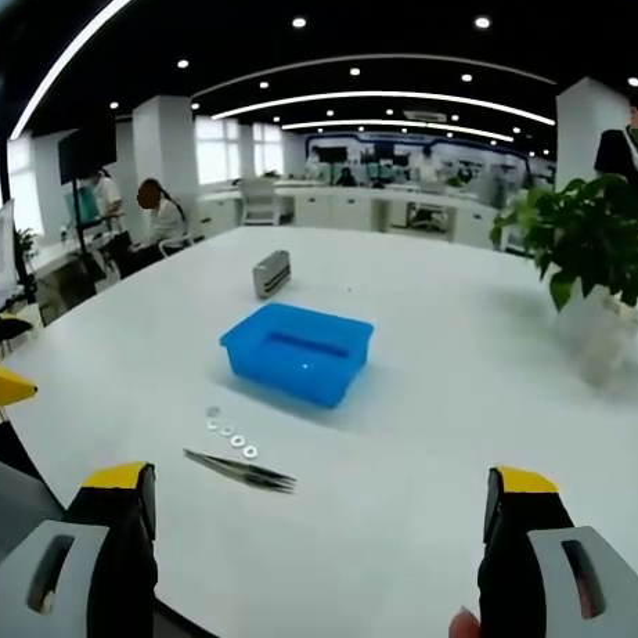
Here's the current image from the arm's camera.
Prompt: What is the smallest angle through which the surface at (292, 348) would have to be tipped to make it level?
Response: 2 degrees.

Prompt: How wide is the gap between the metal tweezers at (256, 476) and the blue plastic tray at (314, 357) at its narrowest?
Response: 0.094 m.

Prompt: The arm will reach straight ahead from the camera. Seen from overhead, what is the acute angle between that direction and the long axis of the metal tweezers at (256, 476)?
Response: 74 degrees.

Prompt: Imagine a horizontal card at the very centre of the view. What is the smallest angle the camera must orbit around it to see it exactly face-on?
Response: 60 degrees.

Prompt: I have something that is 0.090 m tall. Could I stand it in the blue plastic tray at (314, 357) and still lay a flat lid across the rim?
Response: No.

